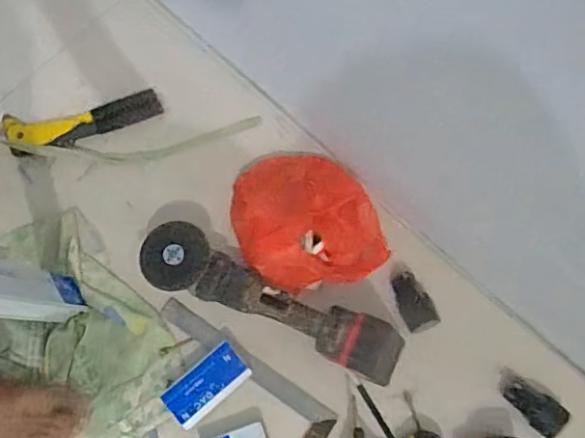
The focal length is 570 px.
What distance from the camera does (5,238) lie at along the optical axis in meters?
0.895

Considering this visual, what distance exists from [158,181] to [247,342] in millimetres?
297

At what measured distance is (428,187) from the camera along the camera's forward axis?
2.816 ft

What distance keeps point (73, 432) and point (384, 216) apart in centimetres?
55.3

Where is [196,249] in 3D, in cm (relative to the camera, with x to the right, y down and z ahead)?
(-13.7, 4.3, 81.2)

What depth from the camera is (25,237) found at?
35.45 inches

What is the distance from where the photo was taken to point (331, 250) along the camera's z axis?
0.845 meters

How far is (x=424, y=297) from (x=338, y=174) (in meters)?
0.226

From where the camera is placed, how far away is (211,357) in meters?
0.820

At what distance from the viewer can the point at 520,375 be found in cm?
82.0

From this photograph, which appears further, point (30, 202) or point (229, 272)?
point (30, 202)

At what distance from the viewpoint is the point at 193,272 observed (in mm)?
805

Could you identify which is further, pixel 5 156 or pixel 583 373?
pixel 5 156

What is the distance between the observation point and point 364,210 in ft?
2.776

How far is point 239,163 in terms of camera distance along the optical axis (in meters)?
0.933

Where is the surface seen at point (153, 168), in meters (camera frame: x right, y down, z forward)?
(-0.228, -0.083, 0.934)

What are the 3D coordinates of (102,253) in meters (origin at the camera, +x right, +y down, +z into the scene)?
(-0.294, 0.053, 0.884)

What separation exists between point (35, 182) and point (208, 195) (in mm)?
283

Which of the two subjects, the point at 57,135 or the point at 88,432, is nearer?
the point at 88,432

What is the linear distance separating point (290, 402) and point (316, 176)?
1.115ft

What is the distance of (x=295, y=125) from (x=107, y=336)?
440mm
